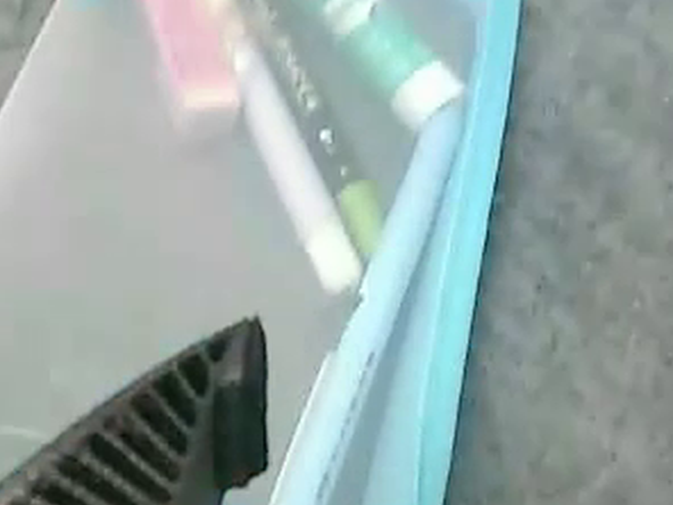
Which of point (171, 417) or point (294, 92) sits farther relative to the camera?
point (294, 92)

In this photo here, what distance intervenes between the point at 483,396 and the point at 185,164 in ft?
0.327

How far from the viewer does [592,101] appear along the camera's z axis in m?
0.320

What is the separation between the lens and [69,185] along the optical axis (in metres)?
0.267

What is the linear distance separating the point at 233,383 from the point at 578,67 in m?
0.241

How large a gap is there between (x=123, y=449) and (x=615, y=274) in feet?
0.690

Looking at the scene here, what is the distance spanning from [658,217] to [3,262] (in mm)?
183

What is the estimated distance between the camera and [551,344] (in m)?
0.273

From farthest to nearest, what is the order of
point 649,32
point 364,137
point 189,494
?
point 649,32
point 364,137
point 189,494

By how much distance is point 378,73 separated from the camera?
30.7 centimetres

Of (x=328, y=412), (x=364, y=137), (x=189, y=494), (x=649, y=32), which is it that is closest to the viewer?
(x=189, y=494)

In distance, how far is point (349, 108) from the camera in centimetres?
29.9

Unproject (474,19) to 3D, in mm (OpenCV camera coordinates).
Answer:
(45, -76, 328)

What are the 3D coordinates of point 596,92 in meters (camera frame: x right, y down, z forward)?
(0.083, -0.051, 0.323)

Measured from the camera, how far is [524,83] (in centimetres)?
31.8

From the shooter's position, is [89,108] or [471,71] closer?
[89,108]

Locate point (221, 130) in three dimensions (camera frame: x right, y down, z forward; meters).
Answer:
(-0.032, -0.034, 0.285)

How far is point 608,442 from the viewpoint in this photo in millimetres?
263

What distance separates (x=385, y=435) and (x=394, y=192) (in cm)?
7.1

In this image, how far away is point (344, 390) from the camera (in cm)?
25.5

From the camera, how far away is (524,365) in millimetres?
268

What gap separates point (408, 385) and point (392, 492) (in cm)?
2.7

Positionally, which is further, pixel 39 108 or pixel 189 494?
pixel 39 108
